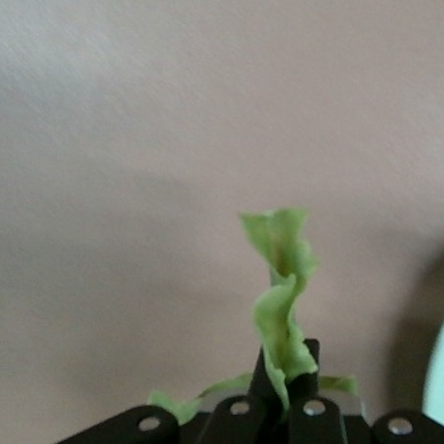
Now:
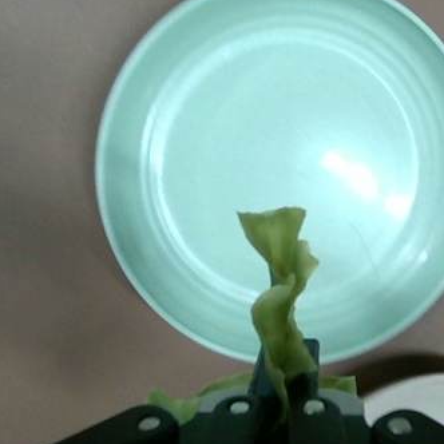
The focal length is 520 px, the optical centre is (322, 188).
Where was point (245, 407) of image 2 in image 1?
on the gripper
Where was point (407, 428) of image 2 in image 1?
on the gripper
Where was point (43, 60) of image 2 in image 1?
[334, 352]
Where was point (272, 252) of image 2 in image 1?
moved
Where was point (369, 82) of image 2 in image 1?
out of view
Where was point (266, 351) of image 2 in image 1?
on the gripper
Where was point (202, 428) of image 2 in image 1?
on the gripper
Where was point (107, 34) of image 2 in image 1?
[385, 307]
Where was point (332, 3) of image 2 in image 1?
out of view
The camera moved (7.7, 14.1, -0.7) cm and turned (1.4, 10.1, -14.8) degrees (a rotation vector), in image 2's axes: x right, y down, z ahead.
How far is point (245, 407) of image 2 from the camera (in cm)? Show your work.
In image 1: it moves with the camera, so can't triangulate
Depth by eye ≈ 11.7 cm
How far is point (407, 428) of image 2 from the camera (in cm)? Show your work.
In image 1: it moves with the camera, so can't triangulate
Depth by eye ≈ 10.8 cm
